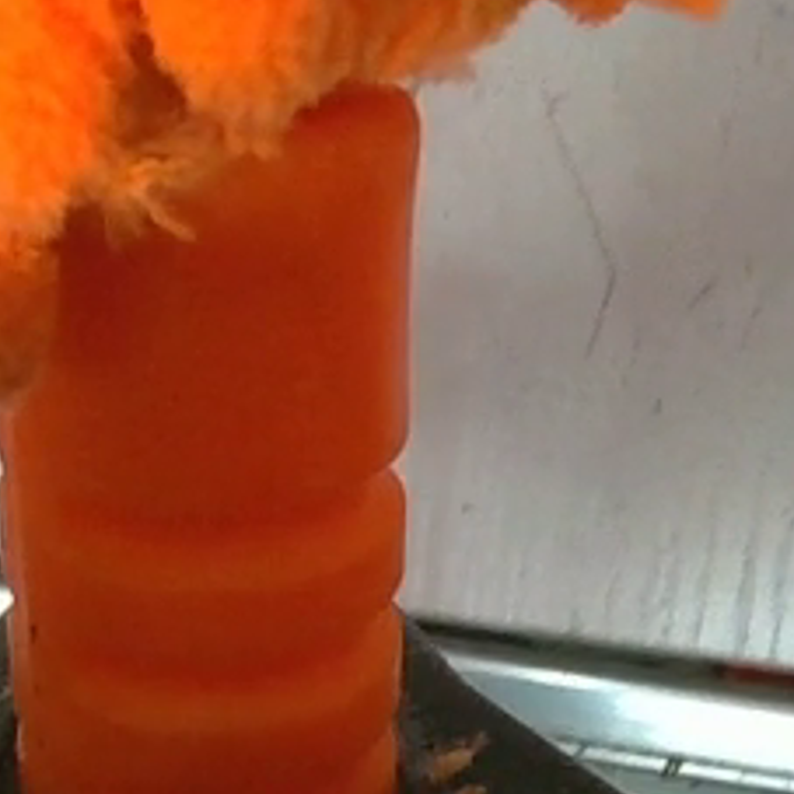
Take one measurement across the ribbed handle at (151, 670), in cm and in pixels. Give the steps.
Real span ≈ 2.3 cm
Endpoints: (15, 667), (396, 678)
Span in pixels = √((396 − 15)² + (678 − 667)²) = 381 px
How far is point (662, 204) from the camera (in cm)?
19.8
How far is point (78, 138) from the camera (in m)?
0.062
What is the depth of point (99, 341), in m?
0.073
